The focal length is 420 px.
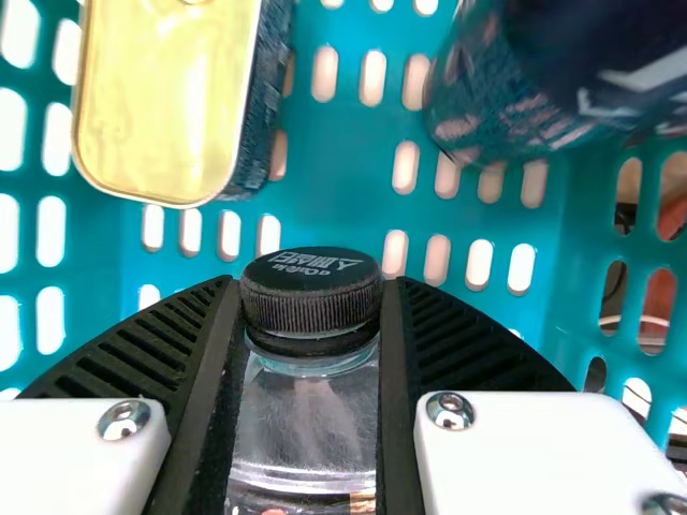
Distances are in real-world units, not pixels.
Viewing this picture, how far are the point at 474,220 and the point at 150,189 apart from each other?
0.126 m

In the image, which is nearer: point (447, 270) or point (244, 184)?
point (244, 184)

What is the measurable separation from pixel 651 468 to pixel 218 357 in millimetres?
77

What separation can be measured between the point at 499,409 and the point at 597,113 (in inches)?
2.03

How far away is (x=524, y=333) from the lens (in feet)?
0.595

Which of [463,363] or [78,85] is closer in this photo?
[463,363]

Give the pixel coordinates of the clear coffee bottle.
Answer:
(306, 412)

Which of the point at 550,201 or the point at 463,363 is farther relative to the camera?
the point at 550,201

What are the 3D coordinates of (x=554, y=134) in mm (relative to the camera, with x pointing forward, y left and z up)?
(91, -46, 25)

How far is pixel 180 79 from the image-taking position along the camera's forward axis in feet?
0.427

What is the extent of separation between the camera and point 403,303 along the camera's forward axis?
113 millimetres

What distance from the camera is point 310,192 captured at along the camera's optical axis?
0.181 m

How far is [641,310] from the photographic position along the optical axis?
12.9 centimetres

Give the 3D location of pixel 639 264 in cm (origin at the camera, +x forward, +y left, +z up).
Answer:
(13.1, -9.3, -0.4)

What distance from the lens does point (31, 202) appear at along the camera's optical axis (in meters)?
0.146

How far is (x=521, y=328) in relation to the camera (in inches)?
7.14

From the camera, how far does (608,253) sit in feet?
0.477

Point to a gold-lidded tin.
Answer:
(166, 90)

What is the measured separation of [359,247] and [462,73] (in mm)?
92

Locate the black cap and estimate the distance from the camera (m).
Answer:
[312, 291], 0.106 m
